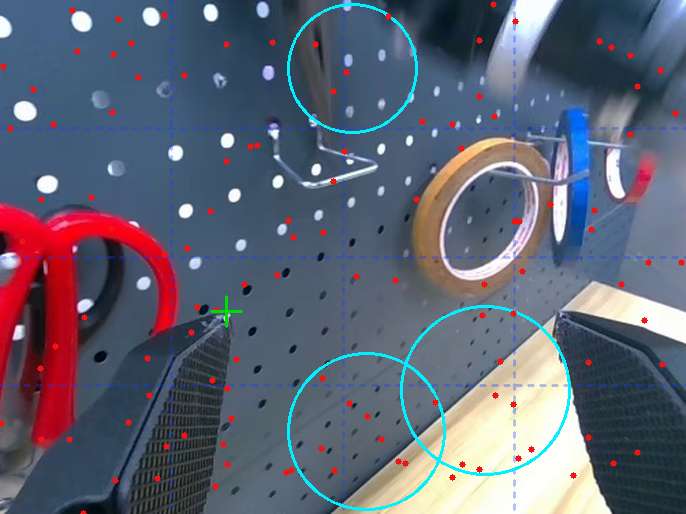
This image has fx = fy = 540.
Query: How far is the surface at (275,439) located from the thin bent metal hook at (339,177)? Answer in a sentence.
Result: Going straight from the surface at (275,439) to the thin bent metal hook at (339,177) covers 157 millimetres.
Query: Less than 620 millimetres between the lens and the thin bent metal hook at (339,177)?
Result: Yes.
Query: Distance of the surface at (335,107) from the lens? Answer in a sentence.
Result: The z-distance from the camera to the surface at (335,107) is 257 millimetres.
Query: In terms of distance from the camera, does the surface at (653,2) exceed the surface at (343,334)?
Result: No.
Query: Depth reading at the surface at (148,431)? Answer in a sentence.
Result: The distance between the lens and the surface at (148,431) is 66 millimetres.
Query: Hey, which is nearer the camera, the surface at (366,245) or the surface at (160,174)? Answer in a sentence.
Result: Out of the surface at (366,245) and the surface at (160,174), closest to the camera is the surface at (160,174).
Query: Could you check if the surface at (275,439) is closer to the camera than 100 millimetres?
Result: No.
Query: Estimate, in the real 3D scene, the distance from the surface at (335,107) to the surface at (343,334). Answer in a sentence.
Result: From the surface at (335,107) to the surface at (343,334) it is 134 millimetres.
